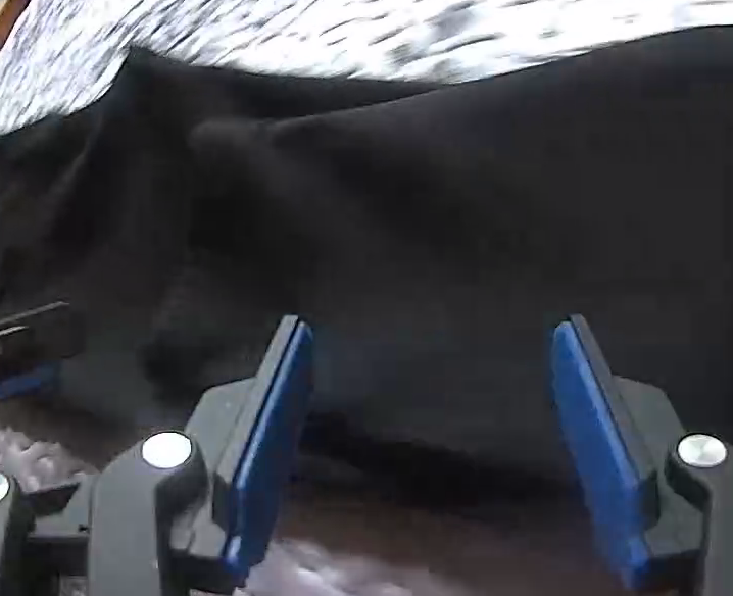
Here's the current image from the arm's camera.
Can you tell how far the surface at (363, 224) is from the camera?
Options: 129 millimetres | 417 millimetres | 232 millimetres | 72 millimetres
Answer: 232 millimetres
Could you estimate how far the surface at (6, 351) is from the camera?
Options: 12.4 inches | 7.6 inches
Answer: 7.6 inches
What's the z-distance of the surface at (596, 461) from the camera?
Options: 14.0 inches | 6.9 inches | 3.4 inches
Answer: 3.4 inches
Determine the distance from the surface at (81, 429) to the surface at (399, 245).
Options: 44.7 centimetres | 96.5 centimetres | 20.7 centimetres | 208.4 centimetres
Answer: 20.7 centimetres
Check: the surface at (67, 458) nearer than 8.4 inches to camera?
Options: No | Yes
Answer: No
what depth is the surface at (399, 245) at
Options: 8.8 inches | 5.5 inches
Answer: 8.8 inches
